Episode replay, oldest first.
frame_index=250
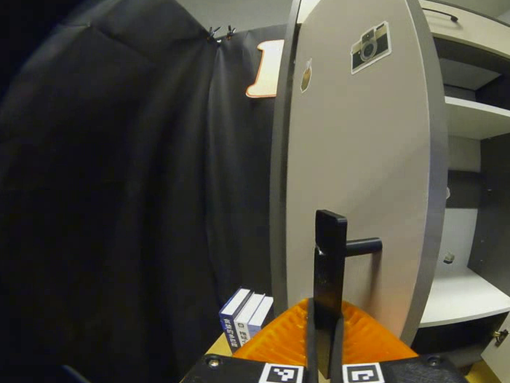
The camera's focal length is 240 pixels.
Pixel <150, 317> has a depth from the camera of 536 millimetres.
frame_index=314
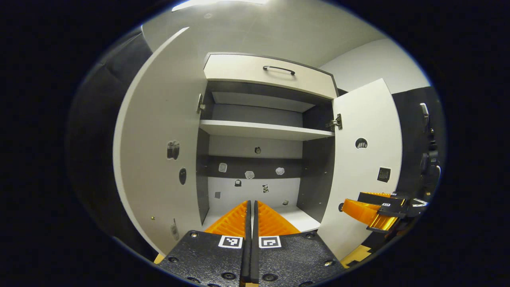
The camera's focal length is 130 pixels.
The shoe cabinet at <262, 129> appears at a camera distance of 375 millimetres.
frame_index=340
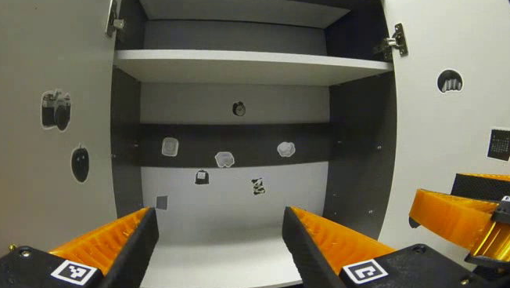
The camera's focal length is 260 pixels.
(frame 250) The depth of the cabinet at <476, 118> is 261 millimetres.
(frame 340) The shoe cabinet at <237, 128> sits 601 millimetres from the camera.
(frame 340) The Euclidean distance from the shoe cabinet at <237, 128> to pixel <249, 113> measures 52 millimetres.
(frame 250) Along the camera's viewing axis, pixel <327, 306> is 103 millimetres out.
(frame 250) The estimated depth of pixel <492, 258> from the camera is 319 millimetres.
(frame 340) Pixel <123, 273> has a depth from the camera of 79 millimetres.
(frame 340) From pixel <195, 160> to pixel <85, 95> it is 392 millimetres.
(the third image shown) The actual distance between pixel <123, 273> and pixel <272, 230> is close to 602 millimetres.
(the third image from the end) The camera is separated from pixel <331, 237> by 103 millimetres.
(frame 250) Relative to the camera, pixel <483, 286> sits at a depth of 307 millimetres.
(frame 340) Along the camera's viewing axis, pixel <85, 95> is 208 millimetres out.
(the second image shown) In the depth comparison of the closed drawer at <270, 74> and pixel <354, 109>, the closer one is pixel <354, 109>.
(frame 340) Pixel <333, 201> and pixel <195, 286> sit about 418 millimetres from each other.
